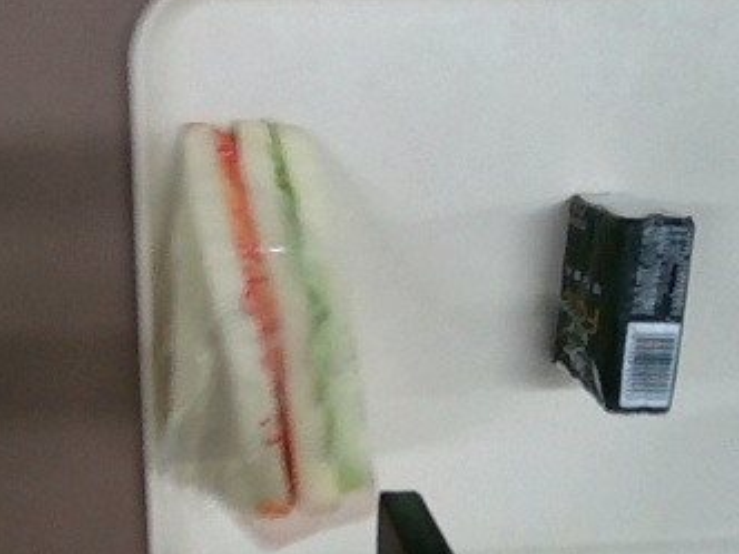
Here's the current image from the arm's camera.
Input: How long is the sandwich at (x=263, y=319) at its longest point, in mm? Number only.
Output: 180
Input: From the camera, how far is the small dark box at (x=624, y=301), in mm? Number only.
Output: 302
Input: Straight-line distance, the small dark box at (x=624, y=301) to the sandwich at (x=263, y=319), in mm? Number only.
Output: 127
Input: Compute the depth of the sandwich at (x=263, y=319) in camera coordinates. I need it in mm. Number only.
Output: 292
